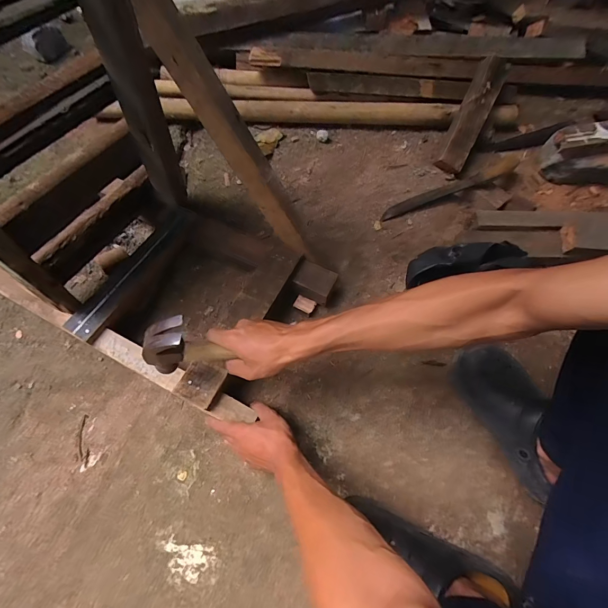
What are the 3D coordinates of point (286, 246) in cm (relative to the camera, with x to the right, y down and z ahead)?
(-3.3, -10.9, 65.2)

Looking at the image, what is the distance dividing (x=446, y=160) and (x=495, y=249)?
14.02 inches

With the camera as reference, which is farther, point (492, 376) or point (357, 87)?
point (357, 87)

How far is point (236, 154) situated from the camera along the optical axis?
0.53 m

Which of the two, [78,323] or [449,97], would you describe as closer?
[78,323]

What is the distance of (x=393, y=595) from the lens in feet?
0.81

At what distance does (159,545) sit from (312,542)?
341 millimetres

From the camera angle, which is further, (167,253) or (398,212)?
(398,212)

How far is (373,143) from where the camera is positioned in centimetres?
87.4

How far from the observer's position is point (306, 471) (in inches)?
16.50

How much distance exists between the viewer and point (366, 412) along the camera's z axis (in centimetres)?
60.8

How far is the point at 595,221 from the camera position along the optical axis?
735mm

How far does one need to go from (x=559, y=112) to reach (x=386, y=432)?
44.16 inches

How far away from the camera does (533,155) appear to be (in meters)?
0.93

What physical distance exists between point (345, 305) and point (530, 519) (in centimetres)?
46.2

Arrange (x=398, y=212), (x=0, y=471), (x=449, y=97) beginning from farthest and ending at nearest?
(x=449, y=97)
(x=398, y=212)
(x=0, y=471)

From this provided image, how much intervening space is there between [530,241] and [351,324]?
22.21 inches

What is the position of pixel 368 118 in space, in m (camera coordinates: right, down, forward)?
(0.164, -0.467, 0.868)

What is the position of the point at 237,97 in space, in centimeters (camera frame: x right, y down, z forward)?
(-16.7, -51.5, 86.0)

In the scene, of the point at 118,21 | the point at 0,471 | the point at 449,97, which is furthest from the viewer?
the point at 449,97

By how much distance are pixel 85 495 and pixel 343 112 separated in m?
0.94

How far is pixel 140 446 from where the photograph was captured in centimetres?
57.4

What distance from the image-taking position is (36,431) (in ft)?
1.88
